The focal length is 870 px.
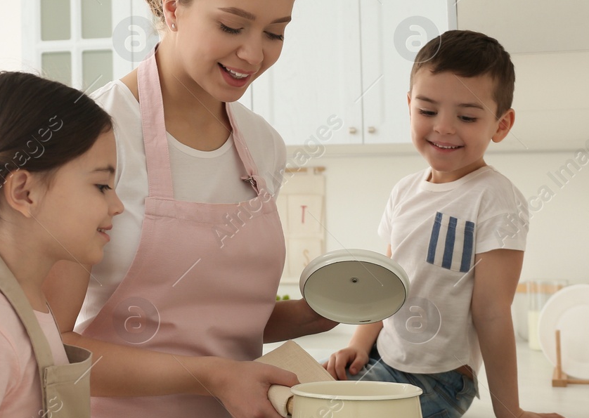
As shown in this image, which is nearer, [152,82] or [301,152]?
[152,82]

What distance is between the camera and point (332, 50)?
265 cm

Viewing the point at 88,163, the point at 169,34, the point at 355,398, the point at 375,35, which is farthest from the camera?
the point at 375,35

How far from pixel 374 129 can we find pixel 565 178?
0.65 meters

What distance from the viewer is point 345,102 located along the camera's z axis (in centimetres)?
263

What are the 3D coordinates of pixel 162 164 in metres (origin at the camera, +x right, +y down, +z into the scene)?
(-0.16, -0.05, 1.06)

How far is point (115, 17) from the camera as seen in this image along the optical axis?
109 inches

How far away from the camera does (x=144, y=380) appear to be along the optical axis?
3.19ft

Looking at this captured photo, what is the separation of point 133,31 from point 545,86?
153 cm

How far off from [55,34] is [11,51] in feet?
1.15

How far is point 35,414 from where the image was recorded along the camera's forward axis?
89cm

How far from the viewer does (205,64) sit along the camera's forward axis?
104 cm

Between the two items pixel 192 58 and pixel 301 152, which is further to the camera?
pixel 301 152

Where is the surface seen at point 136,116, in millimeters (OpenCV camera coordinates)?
(-195, -115, 1068)

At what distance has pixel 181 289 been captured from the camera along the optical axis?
106 centimetres

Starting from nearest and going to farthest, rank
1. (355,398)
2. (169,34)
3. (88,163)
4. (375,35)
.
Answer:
(355,398) → (88,163) → (169,34) → (375,35)

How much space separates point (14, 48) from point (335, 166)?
1.23 meters

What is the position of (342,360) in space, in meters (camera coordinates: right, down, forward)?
(0.08, 0.24, 1.38)

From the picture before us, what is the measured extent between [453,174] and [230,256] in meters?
0.49

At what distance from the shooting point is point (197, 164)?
111 cm

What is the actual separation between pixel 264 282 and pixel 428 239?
33 cm

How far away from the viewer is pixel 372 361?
1.41m
